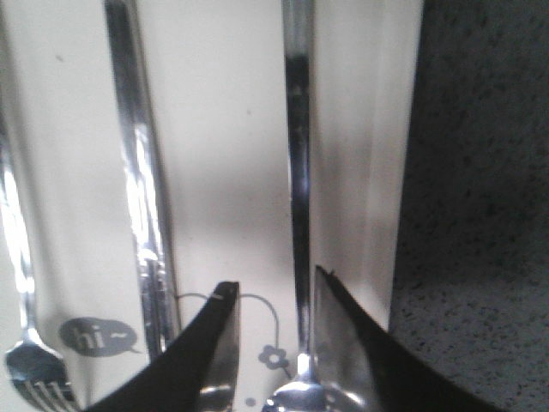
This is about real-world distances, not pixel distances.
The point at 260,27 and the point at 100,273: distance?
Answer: The segment joining the point at 260,27 and the point at 100,273 has a length of 0.108 metres.
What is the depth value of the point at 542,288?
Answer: The range from the camera to the point at 542,288 is 0.157 metres.
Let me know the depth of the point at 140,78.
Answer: In camera coordinates, the point at 140,78 has a depth of 0.141 metres.
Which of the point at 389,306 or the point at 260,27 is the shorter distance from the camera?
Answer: Of the point at 260,27 and the point at 389,306, the one nearer the lens is the point at 260,27.
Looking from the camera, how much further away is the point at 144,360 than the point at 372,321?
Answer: With the point at 372,321 set to zero depth, the point at 144,360 sits at 0.084 metres.
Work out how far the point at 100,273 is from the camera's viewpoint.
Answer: In camera coordinates, the point at 100,273 has a depth of 0.163 metres.
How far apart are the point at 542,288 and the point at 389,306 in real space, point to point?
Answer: A string stretched from the point at 542,288 to the point at 389,306 would measure 0.056 metres.
